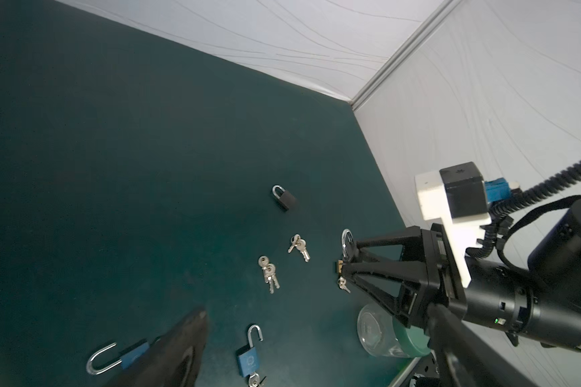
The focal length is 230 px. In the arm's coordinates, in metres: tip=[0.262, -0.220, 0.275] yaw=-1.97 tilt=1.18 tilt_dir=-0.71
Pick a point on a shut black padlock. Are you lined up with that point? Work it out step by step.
Shut black padlock: at (284, 198)
Going straight down, the gripper lands at: (183, 349)
Offset right in the picture: about 0.112 m
Offset up in the picture: about 0.237 m
Picture right, in the arm's axes = (cos(yaw), sin(yaw)) = (cos(-1.97), sin(-1.97)) = (-0.389, -0.921)
Picture up, in the arm's axes = (-sin(yaw), cos(yaw)) = (0.921, -0.389)
Move = offset right * picture right + offset up * picture up = 0.112 * (-0.389, -0.921) + 0.237 * (0.921, -0.389) = (0.175, -0.195) m
New position = tip + move = (0.262, -0.220) + (0.175, -0.195) = (0.437, -0.415) m
Distance to move = sqrt(0.175^2 + (-0.195)^2) = 0.262 m
Lined up (within 0.02 m)? 0.262 >= 0.02, so no
